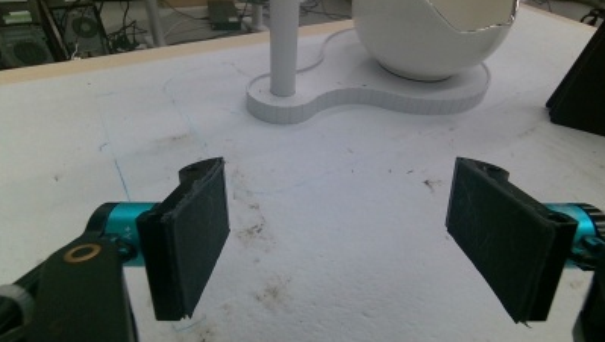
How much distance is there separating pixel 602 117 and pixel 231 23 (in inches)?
81.45

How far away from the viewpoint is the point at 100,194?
195 mm

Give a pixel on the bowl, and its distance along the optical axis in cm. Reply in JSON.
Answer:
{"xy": [428, 32], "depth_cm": 24.3}

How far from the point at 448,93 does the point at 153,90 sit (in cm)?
25.3

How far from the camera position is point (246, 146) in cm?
23.5

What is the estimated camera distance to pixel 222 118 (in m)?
0.258

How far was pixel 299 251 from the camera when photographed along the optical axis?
0.174 meters

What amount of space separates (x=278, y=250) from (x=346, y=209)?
49mm

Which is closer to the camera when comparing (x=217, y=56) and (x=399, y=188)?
(x=399, y=188)

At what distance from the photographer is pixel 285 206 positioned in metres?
0.197

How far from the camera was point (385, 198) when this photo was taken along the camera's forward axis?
206 millimetres

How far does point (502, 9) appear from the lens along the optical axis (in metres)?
0.275

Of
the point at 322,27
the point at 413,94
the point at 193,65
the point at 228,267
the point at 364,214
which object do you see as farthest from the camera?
the point at 322,27

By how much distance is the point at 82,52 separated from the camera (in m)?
1.335

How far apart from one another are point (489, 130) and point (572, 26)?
394 millimetres

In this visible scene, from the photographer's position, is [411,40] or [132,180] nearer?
[132,180]

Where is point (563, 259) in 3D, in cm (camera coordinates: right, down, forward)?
(5.5, 1.9, 6.7)

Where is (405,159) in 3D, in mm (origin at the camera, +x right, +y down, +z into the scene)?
(74, -8, 235)

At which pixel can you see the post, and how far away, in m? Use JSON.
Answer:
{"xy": [284, 40], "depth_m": 0.234}
